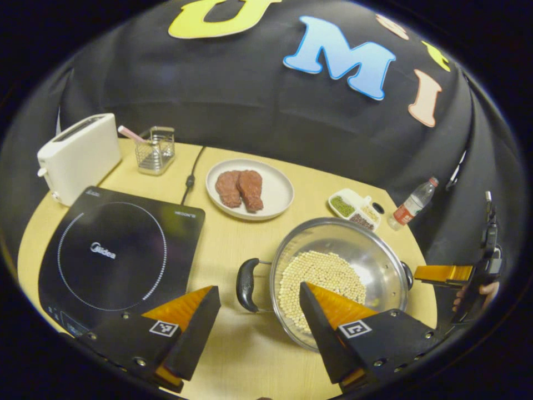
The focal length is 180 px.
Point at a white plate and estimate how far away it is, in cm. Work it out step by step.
Pixel: (276, 188)
Endpoints: (206, 180), (292, 199)
Span in pixels = √((292 − 206)² + (199 − 180)²) = 88 px
True span ≈ 21.9 cm
Depth = focal length × true span / span in pixels = 180 × 21.9 / 88 = 44.8 cm
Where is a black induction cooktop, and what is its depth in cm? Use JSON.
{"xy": [116, 264], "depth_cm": 17.7}
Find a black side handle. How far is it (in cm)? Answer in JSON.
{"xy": [245, 276], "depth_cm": 19.6}
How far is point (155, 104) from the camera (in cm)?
43.6
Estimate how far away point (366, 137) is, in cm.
54.9
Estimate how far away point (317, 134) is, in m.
0.556
